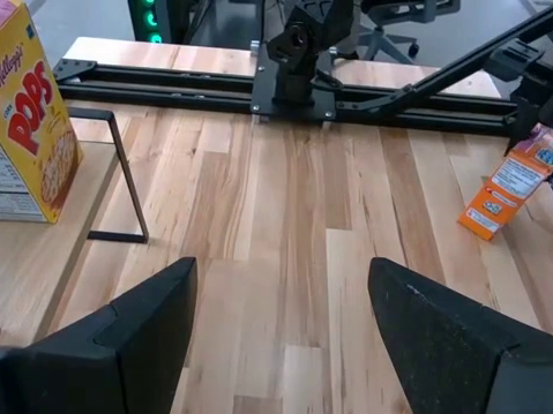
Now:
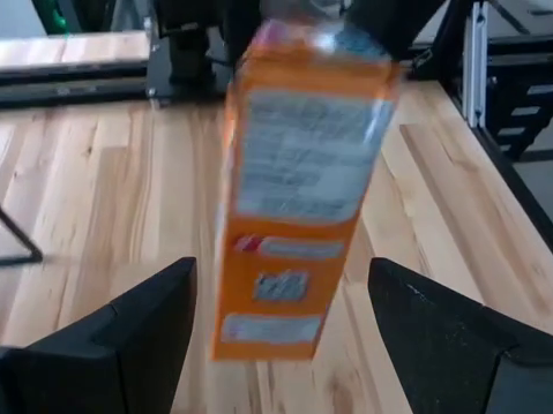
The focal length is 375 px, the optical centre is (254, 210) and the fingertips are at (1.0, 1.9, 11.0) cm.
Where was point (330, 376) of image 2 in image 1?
[398, 396]
